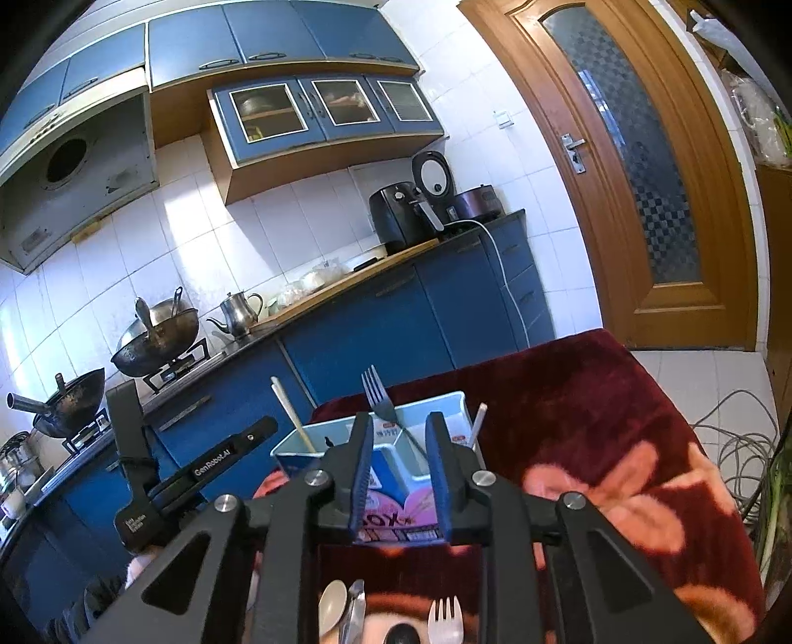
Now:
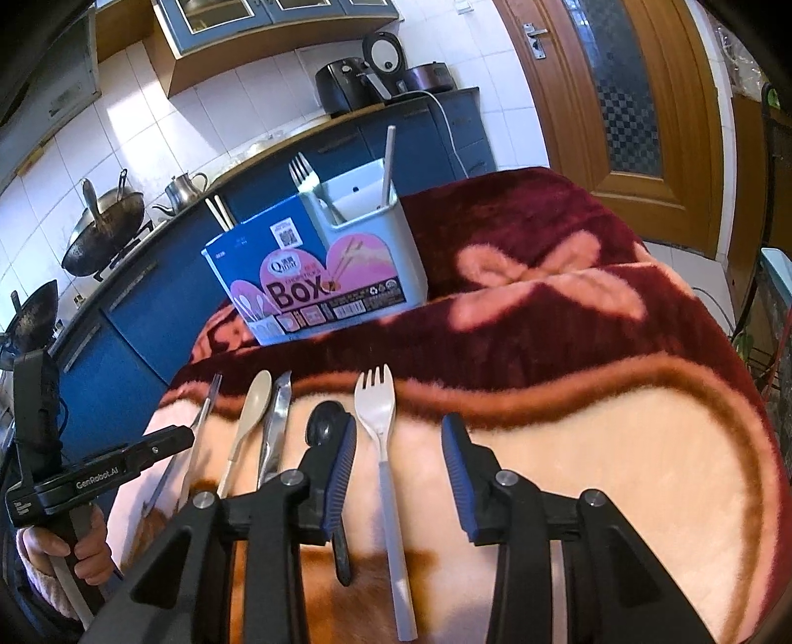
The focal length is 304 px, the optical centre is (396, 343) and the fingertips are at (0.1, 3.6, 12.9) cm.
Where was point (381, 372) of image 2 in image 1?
[452, 605]
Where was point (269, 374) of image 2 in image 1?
[343, 584]
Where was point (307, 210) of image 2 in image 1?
[389, 465]
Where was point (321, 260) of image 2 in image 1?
[399, 502]
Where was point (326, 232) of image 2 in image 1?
[406, 481]
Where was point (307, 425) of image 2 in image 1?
[385, 643]
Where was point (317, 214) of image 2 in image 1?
[398, 466]
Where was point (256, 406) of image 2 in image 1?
[332, 613]
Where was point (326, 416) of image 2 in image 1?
[403, 639]
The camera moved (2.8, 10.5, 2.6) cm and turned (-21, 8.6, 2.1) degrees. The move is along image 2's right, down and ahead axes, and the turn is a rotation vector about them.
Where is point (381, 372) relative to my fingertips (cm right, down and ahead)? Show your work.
In image 1: (452, 605)
Lens distortion: too large to triangulate
Estimated depth ≈ 20.2 cm
Right of the camera = (x - centre x) * depth / focal length = (381 - 396) * 20.2 / 304 = -1.0 cm
Down from the camera = (y - centre y) * depth / focal length = (372 - 343) * 20.2 / 304 = 1.9 cm
From the fingertips = (right, down, depth) - fingertips = (-1.0, 1.9, 20.2) - (0.1, 3.6, 12.9) = (-1.1, -1.7, 7.3) cm
Between the fingers? no
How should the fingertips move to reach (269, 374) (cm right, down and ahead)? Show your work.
In image 1: (343, 584)
Lens distortion: too large to triangulate
Estimated depth ≈ 22.7 cm
Right of the camera ≈ -10.2 cm
Down from the camera ≈ 2.4 cm
From the fingertips = (right, down, depth) - fingertips = (-10.2, 2.4, 22.7) - (0.1, 3.6, 12.9) = (-10.3, -1.2, 9.8) cm
Between the fingers? no
